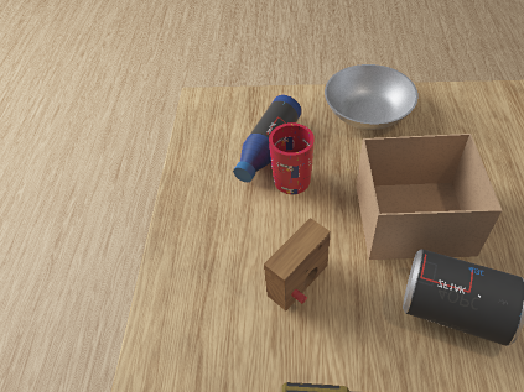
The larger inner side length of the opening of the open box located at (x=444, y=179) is 12.8 cm.
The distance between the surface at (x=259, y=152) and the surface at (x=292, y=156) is 7.9 cm.
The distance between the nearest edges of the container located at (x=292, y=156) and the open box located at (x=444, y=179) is 6.1 cm.
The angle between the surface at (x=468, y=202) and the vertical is 0 deg.
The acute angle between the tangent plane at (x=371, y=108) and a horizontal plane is 0 deg.
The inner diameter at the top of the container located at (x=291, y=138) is 5.0 cm.
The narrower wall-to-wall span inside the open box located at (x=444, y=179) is 11.4 cm.
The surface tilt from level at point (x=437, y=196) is 0 deg.
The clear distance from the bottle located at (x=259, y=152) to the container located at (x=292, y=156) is 0.8 cm.
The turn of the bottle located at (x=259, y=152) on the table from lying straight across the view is 64 deg.
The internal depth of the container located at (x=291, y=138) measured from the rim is 8.4 cm.
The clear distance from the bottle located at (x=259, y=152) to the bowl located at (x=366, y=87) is 3.9 cm.
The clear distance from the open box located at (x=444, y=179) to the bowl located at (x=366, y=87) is 7.9 cm.
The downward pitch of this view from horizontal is 52 deg.
